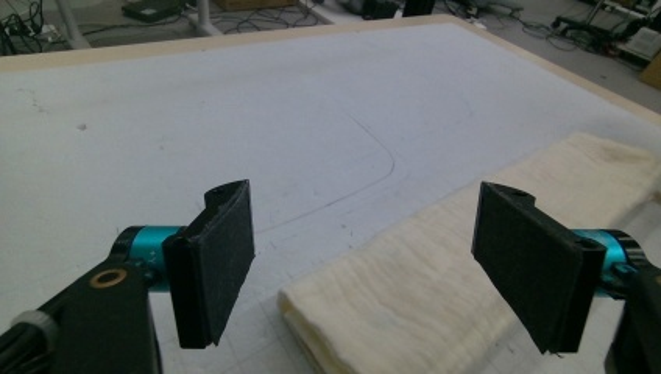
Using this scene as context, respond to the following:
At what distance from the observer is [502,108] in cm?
34.8

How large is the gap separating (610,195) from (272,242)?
0.241m

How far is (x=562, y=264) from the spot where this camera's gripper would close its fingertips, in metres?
0.059

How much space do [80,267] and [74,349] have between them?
14.5 centimetres

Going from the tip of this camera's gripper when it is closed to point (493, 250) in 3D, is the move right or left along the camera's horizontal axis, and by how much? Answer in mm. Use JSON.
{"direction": "right", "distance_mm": 35}

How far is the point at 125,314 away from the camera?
0.177ft

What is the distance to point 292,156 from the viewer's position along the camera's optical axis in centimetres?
24.4

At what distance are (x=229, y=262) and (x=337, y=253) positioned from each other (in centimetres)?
11.4

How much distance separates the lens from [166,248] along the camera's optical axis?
0.067 m

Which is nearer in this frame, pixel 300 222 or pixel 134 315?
pixel 134 315

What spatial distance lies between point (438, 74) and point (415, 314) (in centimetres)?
30.8

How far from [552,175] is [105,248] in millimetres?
293

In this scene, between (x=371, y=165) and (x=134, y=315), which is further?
(x=371, y=165)

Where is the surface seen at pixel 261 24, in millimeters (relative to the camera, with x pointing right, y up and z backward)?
(-424, 992, -2051)

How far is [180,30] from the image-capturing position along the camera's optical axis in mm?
1832

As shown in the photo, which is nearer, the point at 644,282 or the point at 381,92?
the point at 644,282

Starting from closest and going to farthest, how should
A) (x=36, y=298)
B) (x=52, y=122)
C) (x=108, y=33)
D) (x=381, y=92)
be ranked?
1. (x=36, y=298)
2. (x=52, y=122)
3. (x=381, y=92)
4. (x=108, y=33)

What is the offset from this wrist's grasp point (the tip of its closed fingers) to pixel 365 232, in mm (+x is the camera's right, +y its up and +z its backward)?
(11, -20, -92)

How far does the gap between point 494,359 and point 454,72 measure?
324 millimetres

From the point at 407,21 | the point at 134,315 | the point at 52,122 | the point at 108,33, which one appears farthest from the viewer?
the point at 108,33

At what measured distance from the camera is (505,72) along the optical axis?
421 millimetres

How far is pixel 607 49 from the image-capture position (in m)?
2.734

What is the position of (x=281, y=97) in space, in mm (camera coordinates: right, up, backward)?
(-43, 79, -298)

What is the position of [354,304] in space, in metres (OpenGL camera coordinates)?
(0.011, -0.053, -0.151)

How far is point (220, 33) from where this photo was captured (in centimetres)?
172.8

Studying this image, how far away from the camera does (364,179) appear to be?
0.238 metres

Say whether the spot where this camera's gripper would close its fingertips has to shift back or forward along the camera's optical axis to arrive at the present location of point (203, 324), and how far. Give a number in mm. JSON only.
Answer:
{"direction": "back", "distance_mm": 43}
